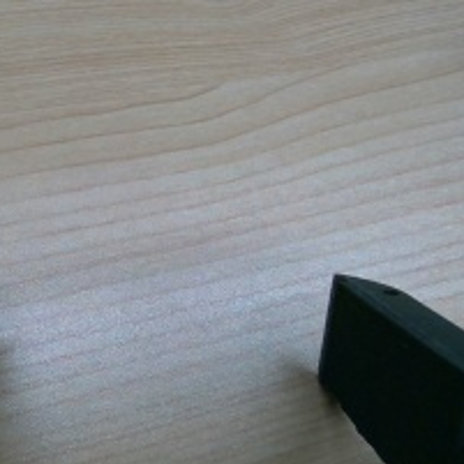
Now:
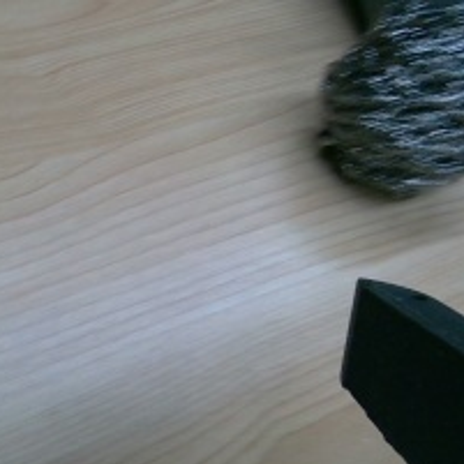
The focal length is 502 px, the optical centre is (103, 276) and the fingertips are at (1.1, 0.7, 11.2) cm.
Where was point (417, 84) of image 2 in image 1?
out of view
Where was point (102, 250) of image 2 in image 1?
[306, 196]
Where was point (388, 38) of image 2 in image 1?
out of view
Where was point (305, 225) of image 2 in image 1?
out of view
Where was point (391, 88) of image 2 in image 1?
out of view
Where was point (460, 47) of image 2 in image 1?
out of view
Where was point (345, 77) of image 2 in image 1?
out of view
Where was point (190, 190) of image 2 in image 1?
[417, 133]
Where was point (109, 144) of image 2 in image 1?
[308, 70]
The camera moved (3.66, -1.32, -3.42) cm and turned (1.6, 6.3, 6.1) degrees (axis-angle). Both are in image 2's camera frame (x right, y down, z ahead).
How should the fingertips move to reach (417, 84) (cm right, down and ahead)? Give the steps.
Match in image 1: out of view, so can't triangulate
Depth by eye ≈ 15.8 cm
Right of the camera = (x - centre x) · depth / focal length = (417 - 103) · 15.8 / 502 = 9.9 cm
Down from the camera = (y - centre y) · depth / focal length = (84 - 276) · 15.8 / 502 = -6.0 cm
Offset = (right, down, depth) - fingertips = (9.9, -6.0, 15.8) - (1.1, 0.7, 11.2) = (8.8, -6.7, 4.6) cm
If I closed now, would that point be between the fingertips? no
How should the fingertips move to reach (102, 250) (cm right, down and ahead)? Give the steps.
Match in image 1: (306, 196)
Lens distortion: small
Corrected for the turn = (306, 196) rotated by (-1.6, -6.3, -6.1) degrees = (235, 196)
Disparity in x = 235 - 102 = 133 px
Pixels from centre = 235 - 103 = 132 px
Depth = (focal length · move right - pixels from centre · move ahead) / disparity = (502 · 3.66 - 132 · (-3.42)) / 133 = (1837.32 - (-451.44)) / 133 = 2288.76 / 133 = 17.2 cm
Right of the camera = (x - centre x) · depth / focal length = (102 - 103) · 17.2 / 502 = 0.0 cm
Down from the camera = (y - centre y) · depth / focal length = (250 - 276) · 17.2 / 502 = -0.9 cm
Offset = (right, down, depth) - fingertips = (0.0, -0.9, 17.2) - (1.1, 0.7, 11.2) = (-1.1, -1.6, 6.0) cm
If I closed now, would that point be between the fingertips? no
